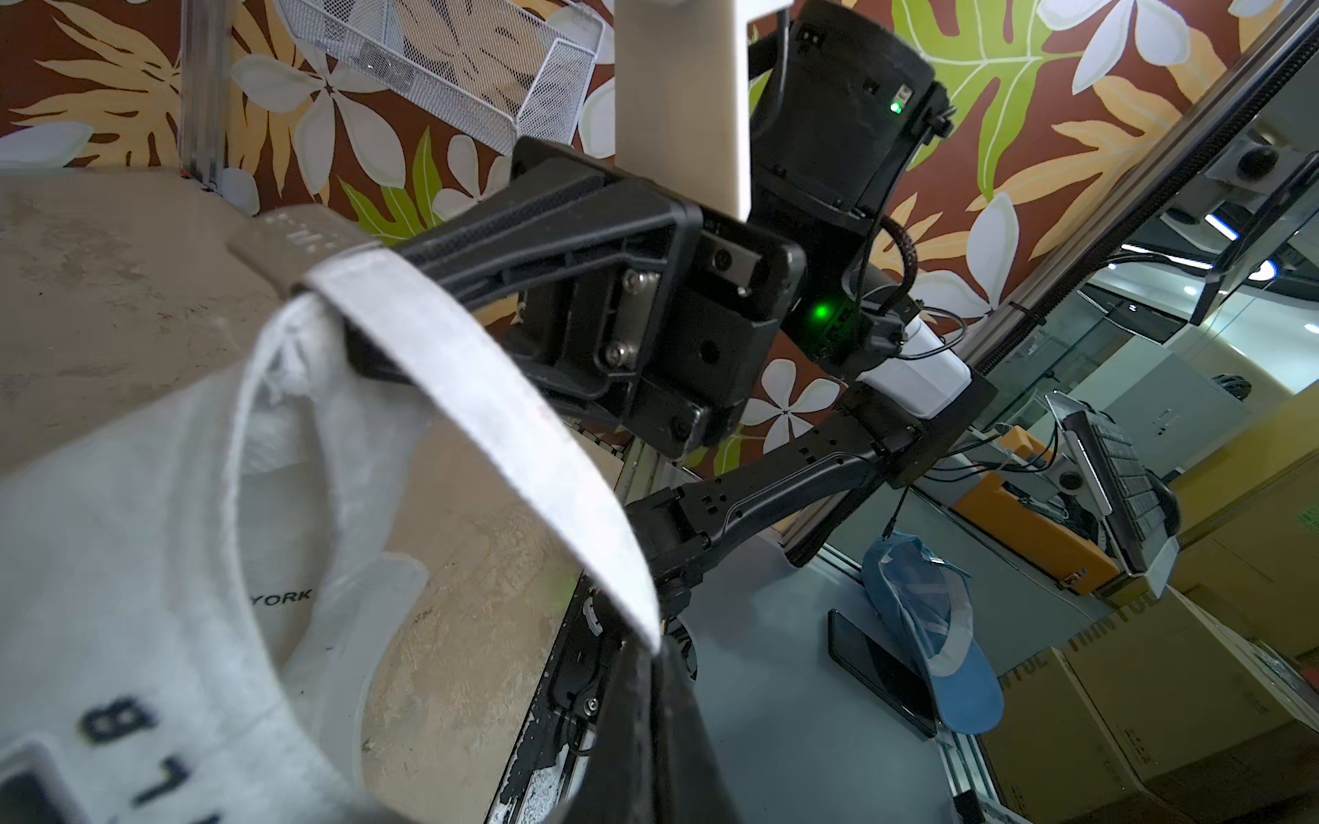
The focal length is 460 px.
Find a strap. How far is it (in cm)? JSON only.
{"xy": [409, 316], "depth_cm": 7.5}
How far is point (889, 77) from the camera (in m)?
0.163
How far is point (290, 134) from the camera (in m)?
0.646
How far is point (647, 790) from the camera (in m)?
0.061
